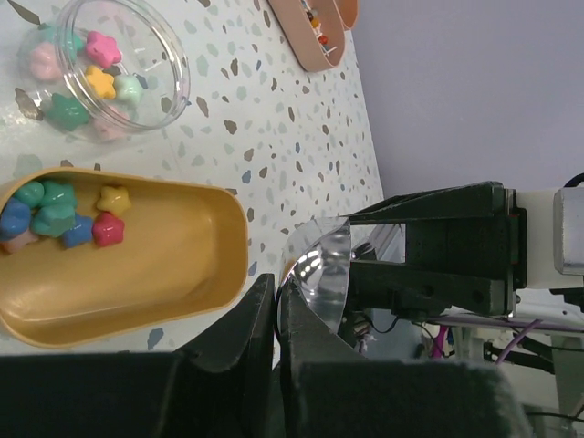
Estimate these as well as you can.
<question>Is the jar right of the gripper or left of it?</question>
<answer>left</answer>
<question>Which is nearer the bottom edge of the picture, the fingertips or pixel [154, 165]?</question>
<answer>the fingertips</answer>
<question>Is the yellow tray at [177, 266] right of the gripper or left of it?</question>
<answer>left</answer>
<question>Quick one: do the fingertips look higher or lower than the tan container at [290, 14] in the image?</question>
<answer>lower</answer>
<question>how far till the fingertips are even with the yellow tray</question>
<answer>0.096m</answer>
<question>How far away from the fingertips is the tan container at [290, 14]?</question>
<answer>0.412m</answer>
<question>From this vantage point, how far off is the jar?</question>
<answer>0.251m</answer>
